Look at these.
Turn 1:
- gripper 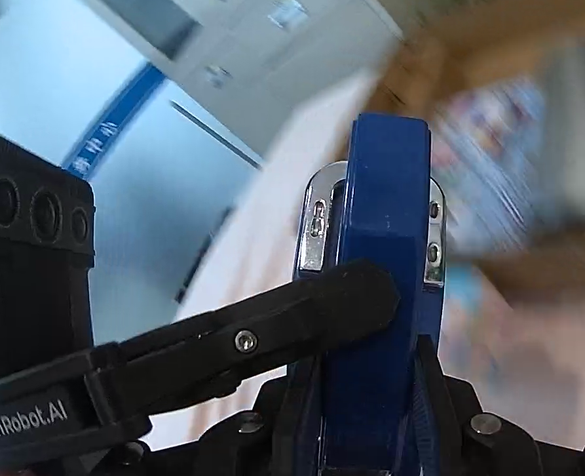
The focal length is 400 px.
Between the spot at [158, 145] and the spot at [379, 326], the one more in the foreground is the spot at [379, 326].
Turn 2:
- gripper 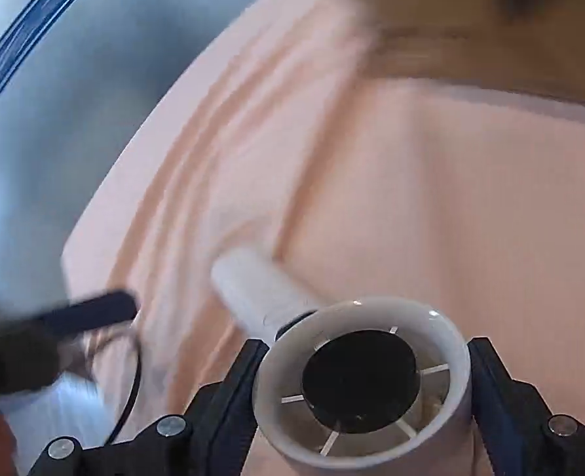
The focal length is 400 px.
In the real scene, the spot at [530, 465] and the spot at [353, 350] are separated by 0.053m, point to point.
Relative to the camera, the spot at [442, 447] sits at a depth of 0.083m.
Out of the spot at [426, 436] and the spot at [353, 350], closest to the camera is the spot at [426, 436].
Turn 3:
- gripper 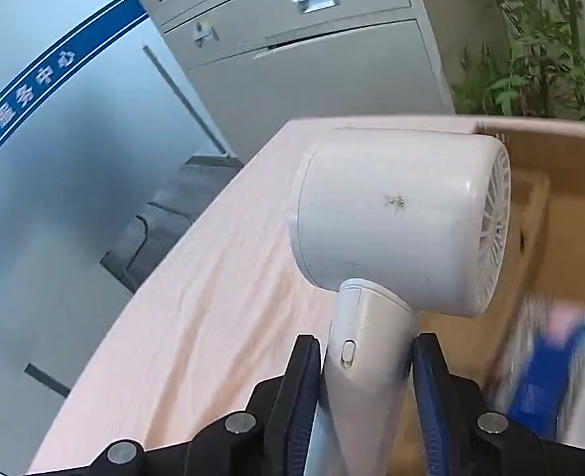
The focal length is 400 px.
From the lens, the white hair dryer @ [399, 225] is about 0.106m away.
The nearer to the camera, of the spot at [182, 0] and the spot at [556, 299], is the spot at [556, 299].
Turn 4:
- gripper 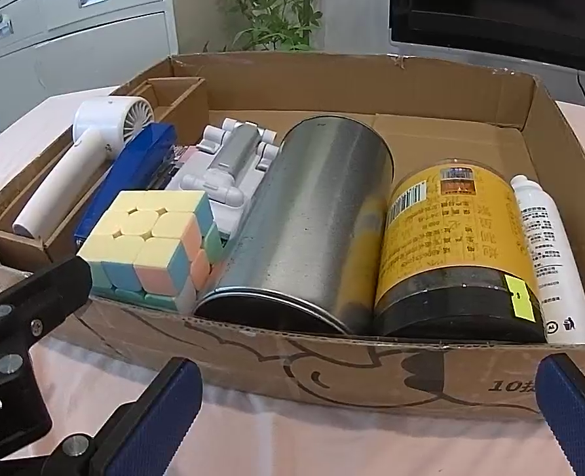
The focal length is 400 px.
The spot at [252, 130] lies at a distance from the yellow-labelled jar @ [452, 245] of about 0.209m.
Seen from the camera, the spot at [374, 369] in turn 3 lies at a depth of 0.110m.
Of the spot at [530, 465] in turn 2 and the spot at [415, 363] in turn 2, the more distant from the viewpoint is the spot at [415, 363] in turn 2.
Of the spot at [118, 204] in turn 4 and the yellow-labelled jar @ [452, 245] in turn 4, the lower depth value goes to the yellow-labelled jar @ [452, 245] in turn 4.
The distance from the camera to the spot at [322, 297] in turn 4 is 0.164m.
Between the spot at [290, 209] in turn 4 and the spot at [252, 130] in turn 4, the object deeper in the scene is the spot at [252, 130] in turn 4.
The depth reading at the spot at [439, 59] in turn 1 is 0.555m.
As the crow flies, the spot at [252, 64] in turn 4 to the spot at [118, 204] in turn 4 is 0.293m.
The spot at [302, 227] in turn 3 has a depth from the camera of 0.122m.
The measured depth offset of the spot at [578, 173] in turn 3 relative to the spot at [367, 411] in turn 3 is 0.211m.
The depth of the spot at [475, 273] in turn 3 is 0.100m.
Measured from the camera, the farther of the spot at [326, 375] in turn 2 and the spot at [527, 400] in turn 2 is the spot at [326, 375] in turn 2.
